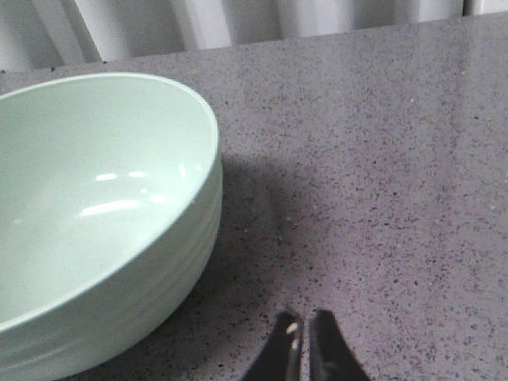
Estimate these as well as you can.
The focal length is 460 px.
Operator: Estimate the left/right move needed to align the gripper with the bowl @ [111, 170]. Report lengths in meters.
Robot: 0.132 metres left
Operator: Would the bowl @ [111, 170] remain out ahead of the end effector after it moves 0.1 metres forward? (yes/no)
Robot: yes
